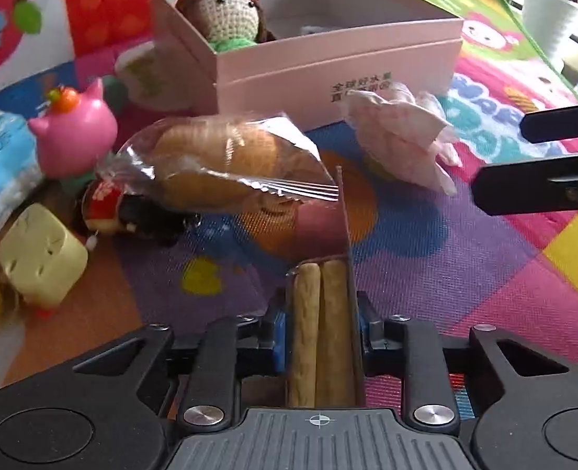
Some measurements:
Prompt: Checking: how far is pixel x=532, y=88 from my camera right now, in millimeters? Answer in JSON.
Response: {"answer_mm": 328}

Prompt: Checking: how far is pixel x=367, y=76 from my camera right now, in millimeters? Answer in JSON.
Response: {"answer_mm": 236}

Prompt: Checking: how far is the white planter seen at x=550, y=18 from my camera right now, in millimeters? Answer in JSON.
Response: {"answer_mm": 1208}

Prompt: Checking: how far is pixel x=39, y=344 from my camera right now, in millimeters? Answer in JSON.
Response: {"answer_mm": 152}

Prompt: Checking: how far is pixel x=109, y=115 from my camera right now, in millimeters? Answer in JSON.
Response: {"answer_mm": 186}

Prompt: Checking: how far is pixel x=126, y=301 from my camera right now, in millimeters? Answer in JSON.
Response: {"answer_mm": 170}

